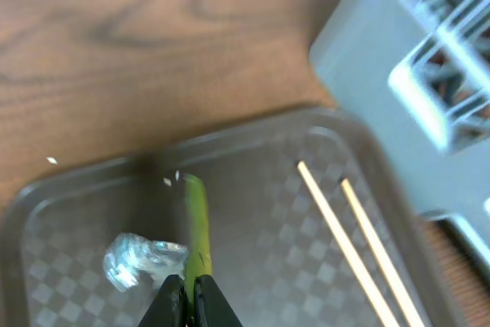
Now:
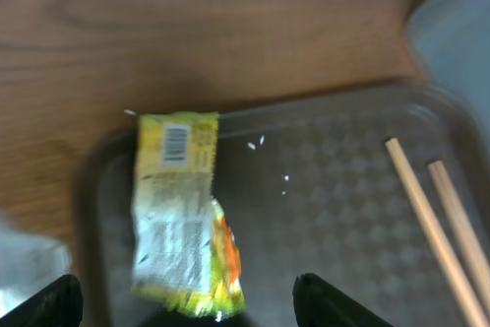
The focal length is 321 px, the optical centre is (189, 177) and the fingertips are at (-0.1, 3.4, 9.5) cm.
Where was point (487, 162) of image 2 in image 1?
[390, 176]
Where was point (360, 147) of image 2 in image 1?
[274, 172]
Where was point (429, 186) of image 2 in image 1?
[342, 205]
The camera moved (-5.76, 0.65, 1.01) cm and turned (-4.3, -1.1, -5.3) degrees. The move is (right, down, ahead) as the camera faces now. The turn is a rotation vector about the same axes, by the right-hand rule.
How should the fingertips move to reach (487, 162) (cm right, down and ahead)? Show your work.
Same point in image 1: (390, 176)
Lens distortion: small
Corrected for the turn = (390, 176) rotated by (4.3, 1.1, 5.3) degrees = (399, 171)
Parallax in x = 399 - 487 = -88 px
Pixels from centre = 399 - 189 = 210 px
Depth = (focal length * move right - pixels from centre * move ahead) / parallax = (321 * (-5.76) - 210 * 1.01) / (-88) = (-1848.96 - 212.1) / (-88) = -2061.06 / (-88) = 23.4 cm
Right of the camera ≈ 22.1 cm
Down from the camera ≈ -1.2 cm
Offset = (right, down, depth) - fingertips = (22.1, -1.2, 23.4) - (-0.1, 3.4, 9.5) = (22.2, -4.6, 13.9) cm
Would closing now pinch that exact spot? no
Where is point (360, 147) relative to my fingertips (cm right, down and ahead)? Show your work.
Same point in image 1: (274, 172)
Lens distortion: small
Corrected for the turn = (274, 172) rotated by (4.3, 1.1, 5.3) degrees = (282, 156)
Parallax in x = 282 - 360 = -78 px
Pixels from centre = 282 - 189 = 93 px
Depth = (focal length * move right - pixels from centre * move ahead) / parallax = (321 * (-5.76) - 93 * 1.01) / (-78) = (-1848.96 - 93.93) / (-78) = -1942.89 / (-78) = 24.9 cm
Right of the camera ≈ 13.4 cm
Down from the camera ≈ -2.4 cm
Offset = (right, down, depth) - fingertips = (13.4, -2.4, 24.9) - (-0.1, 3.4, 9.5) = (13.5, -5.8, 15.4) cm
Would closing now pinch that exact spot? no
